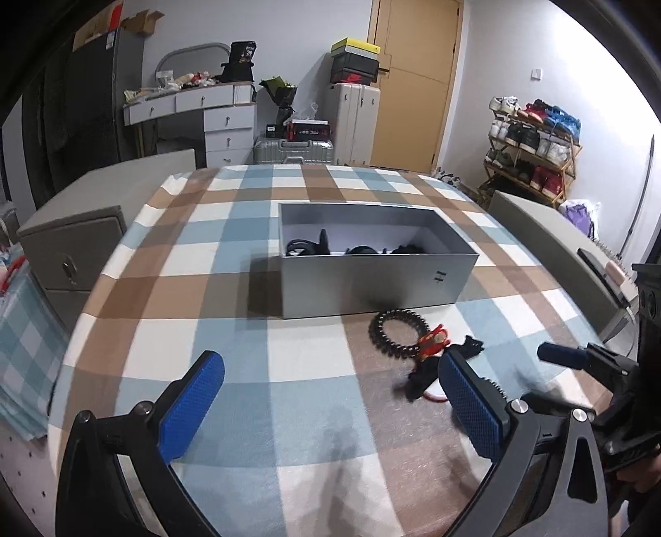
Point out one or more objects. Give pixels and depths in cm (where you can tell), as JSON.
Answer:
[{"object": "black bead bracelet", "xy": [396, 333]}, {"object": "grey open box", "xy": [372, 284], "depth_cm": 20.7}, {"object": "red charm", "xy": [432, 343], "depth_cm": 18.6}, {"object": "checked table", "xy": [231, 256], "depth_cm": 27.4}, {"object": "shoe rack", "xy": [532, 148]}]

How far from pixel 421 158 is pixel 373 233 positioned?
2.419 meters

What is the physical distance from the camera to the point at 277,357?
7.32 inches

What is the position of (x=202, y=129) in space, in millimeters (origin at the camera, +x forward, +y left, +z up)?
(1566, 1025, 1214)

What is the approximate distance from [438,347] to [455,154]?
2517 mm

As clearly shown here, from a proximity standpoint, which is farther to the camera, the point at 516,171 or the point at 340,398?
the point at 516,171

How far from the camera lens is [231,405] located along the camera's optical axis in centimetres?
15.0

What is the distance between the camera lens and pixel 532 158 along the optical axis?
3.629ft

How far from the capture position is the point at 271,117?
1.655m

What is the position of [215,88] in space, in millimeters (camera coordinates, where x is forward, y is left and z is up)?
(1110, 714, 1205)

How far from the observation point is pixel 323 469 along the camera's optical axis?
12.5 centimetres

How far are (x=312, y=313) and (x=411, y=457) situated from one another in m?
0.139

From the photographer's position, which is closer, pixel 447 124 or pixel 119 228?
pixel 119 228

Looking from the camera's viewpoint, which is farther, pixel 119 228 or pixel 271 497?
pixel 119 228

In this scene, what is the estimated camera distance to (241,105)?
125.8cm

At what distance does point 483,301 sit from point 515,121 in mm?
1665

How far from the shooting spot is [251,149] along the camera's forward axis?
58.19 inches

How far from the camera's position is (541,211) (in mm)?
491
